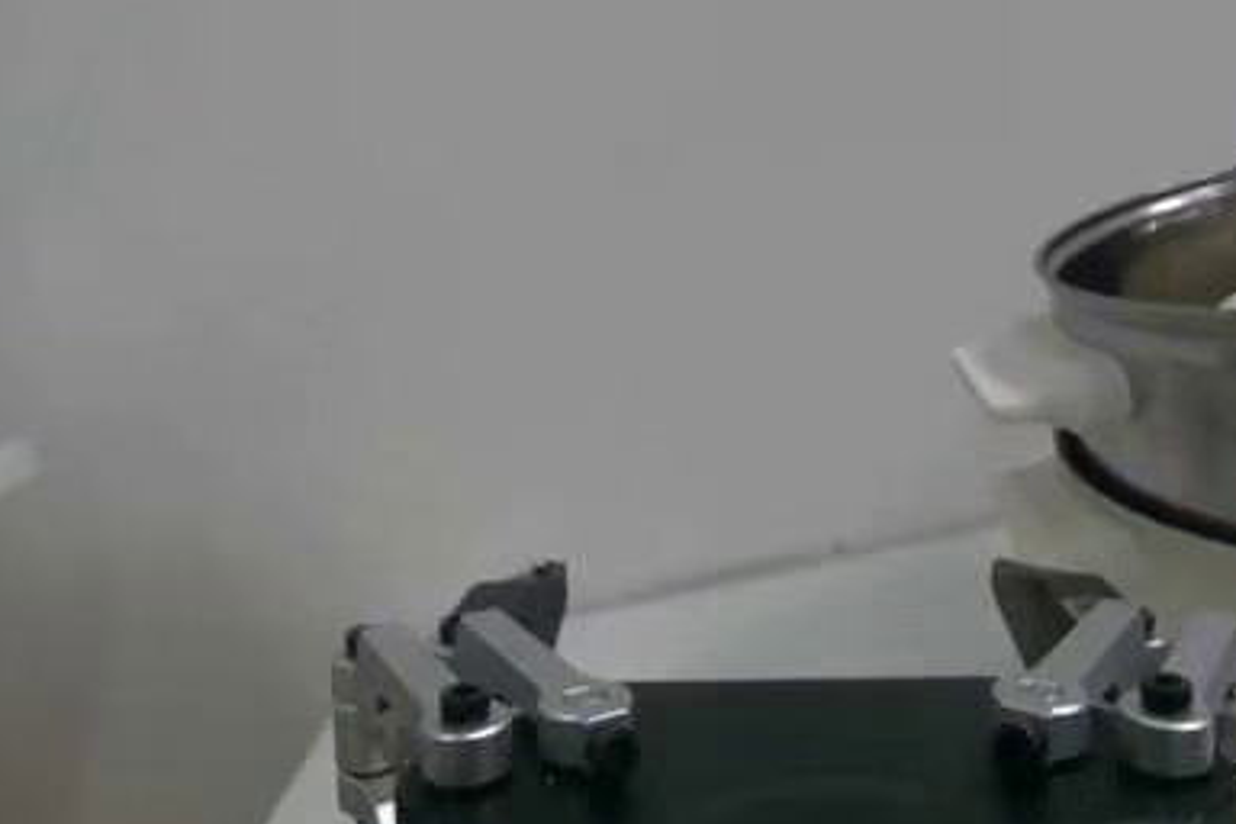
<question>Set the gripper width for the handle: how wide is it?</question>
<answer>Close to 58mm.</answer>
